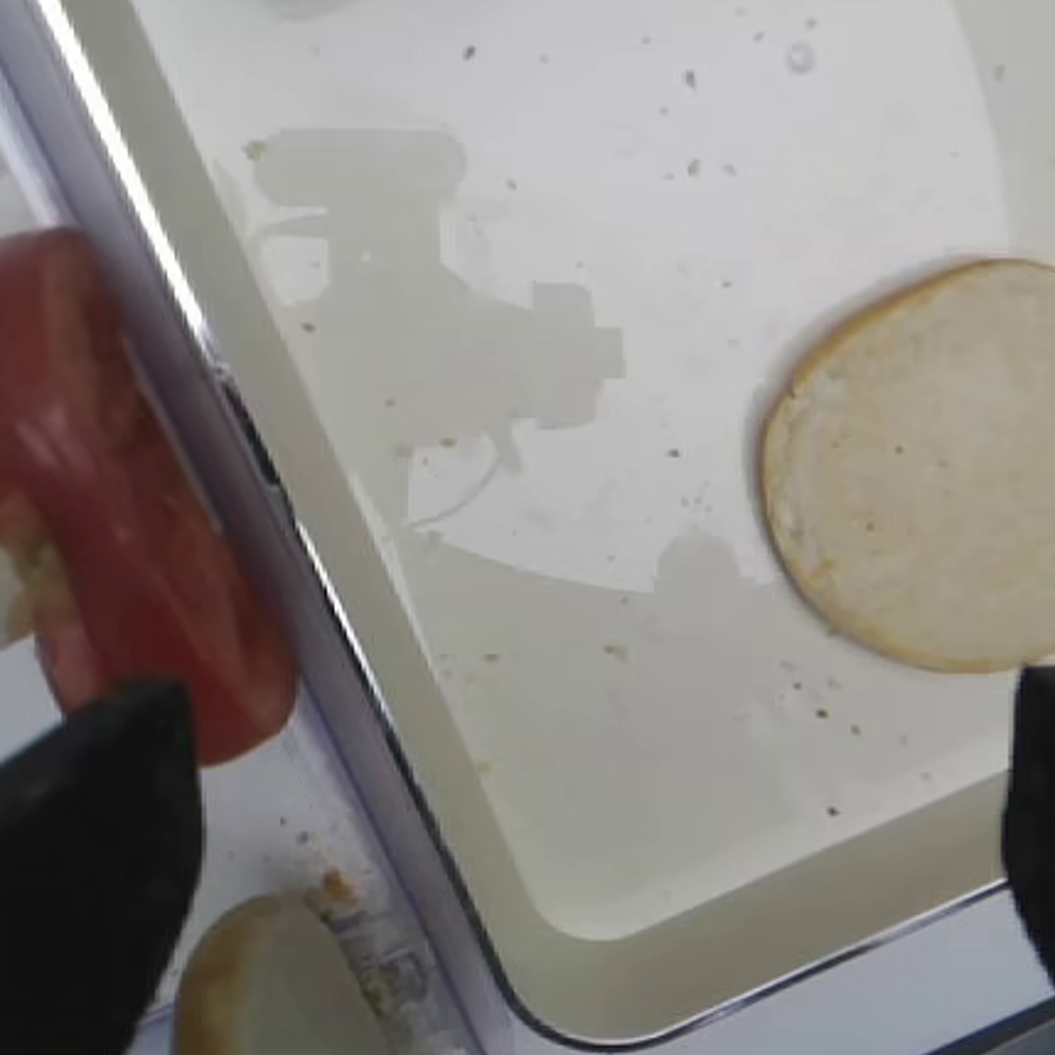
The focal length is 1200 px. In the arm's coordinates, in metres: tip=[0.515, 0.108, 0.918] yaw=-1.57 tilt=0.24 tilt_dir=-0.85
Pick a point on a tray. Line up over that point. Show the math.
Tray: at (549, 193)
Where the gripper would land: (478, 480)
Error right in the picture ≈ 0.015 m
Error up in the picture ≈ 0.058 m
Picture right, in the arm's axes = (cos(yaw), sin(yaw)) = (cos(-1.57), sin(-1.57)) = (0.001, -1.000)
Picture up, in the arm's axes = (-sin(yaw), cos(yaw)) = (1.000, 0.001)
Move = error right × picture right + error up × picture up = 0.015 × (0.001, -1.000) + 0.058 × (1.000, 0.001) = (0.058, -0.015) m
Goal = tip + move = (0.515, 0.108) + (0.058, -0.015) = (0.573, 0.093) m
Distance to move = √(0.058² + (-0.015)²) = 0.060 m
Already lined up (within 0.02 m)? 0.060 ≥ 0.02, so no
